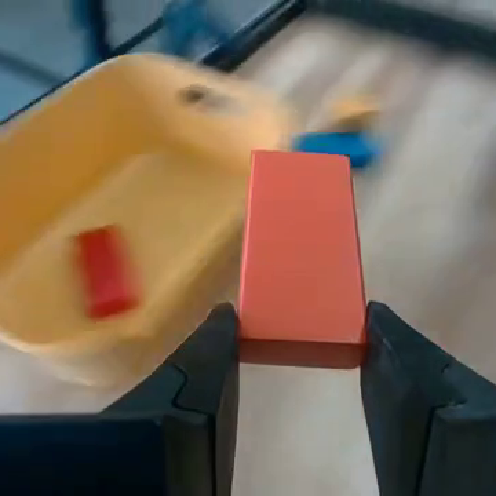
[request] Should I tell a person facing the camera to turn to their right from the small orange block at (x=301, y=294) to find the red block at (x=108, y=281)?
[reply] yes
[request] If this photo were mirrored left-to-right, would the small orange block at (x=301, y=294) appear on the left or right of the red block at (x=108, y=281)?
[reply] left
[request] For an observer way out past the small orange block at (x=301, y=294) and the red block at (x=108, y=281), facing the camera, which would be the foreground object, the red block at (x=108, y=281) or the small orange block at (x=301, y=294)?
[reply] the red block
